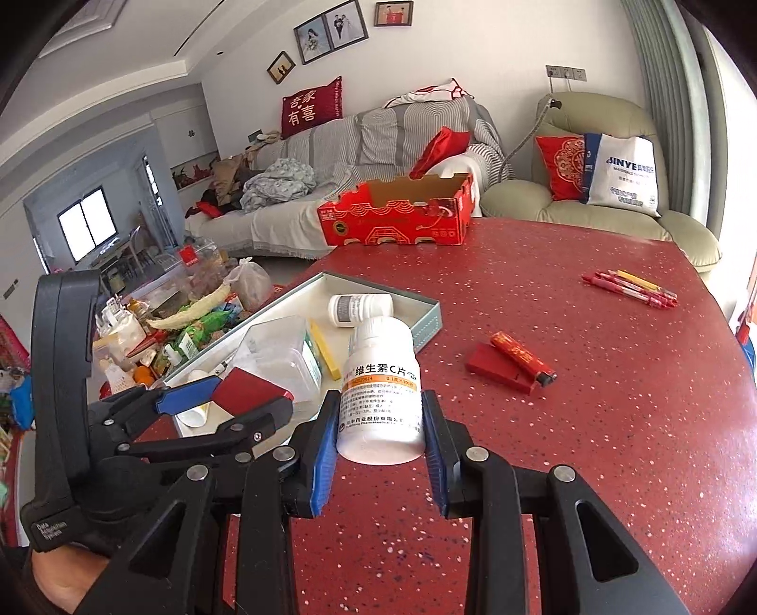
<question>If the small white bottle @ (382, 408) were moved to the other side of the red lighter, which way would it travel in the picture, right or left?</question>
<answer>Right</answer>
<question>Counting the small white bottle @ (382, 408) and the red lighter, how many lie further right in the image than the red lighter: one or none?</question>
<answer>None</answer>
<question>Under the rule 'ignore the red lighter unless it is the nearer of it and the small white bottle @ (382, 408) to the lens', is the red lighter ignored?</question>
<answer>Yes</answer>
